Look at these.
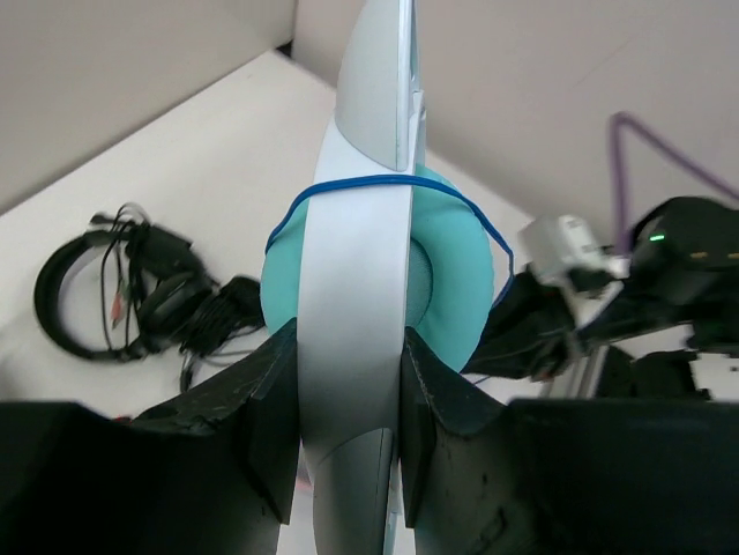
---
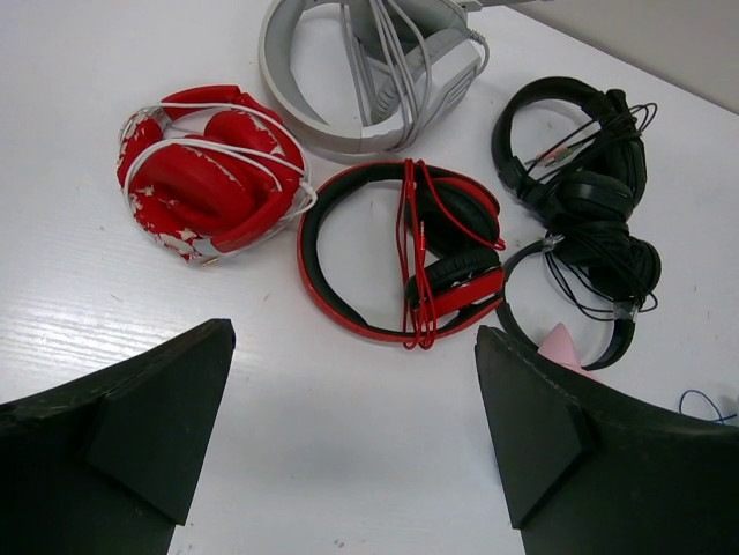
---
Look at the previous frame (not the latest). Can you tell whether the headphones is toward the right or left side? Left.
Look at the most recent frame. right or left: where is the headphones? Left.
